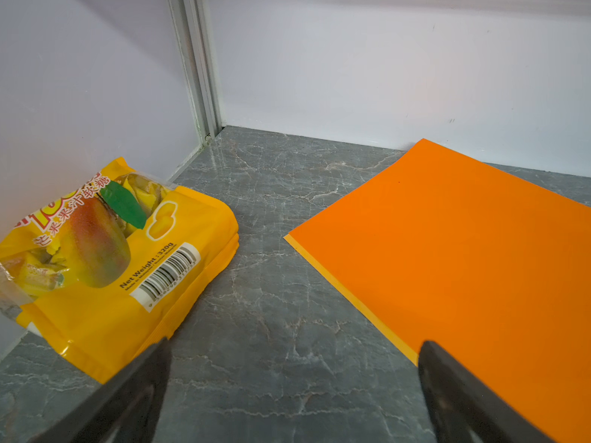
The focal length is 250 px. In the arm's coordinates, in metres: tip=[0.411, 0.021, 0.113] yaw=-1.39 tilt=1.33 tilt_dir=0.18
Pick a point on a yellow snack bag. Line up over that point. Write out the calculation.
Yellow snack bag: at (106, 263)
Where the gripper would land: (282, 430)
Error right in the image ≈ -0.128 m
Error up in the image ≈ 0.080 m
Image right, in the arm's axes = (cos(yaw), sin(yaw)) = (cos(-1.39), sin(-1.39)) = (0.180, -0.984)
Image up, in the arm's axes = (-sin(yaw), cos(yaw)) = (0.984, 0.180)
Move = error right × image right + error up × image up = -0.128 × (0.180, -0.984) + 0.080 × (0.984, 0.180) = (0.056, 0.140) m
Goal = tip + move = (0.411, 0.021) + (0.056, 0.140) = (0.467, 0.161) m
Length of the move = √(0.056² + 0.140²) = 0.151 m
Already lined up (within 0.02 m)? 0.151 ≥ 0.02, so no
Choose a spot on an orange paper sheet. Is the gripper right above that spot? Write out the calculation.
Orange paper sheet: at (472, 262)
Where the gripper would land: (282, 430)
Error right in the image ≈ 0.183 m
Error up in the image ≈ 0.119 m
Image right, in the arm's axes = (cos(yaw), sin(yaw)) = (cos(-1.39), sin(-1.39)) = (0.180, -0.984)
Image up, in the arm's axes = (-sin(yaw), cos(yaw)) = (0.984, 0.180)
Move = error right × image right + error up × image up = 0.183 × (0.180, -0.984) + 0.119 × (0.984, 0.180) = (0.150, -0.159) m
Goal = tip + move = (0.411, 0.021) + (0.150, -0.159) = (0.561, -0.138) m
Length of the move = √(0.150² + (-0.159)²) = 0.219 m
Lined up (within 0.02 m)? 0.219 ≥ 0.02, so no
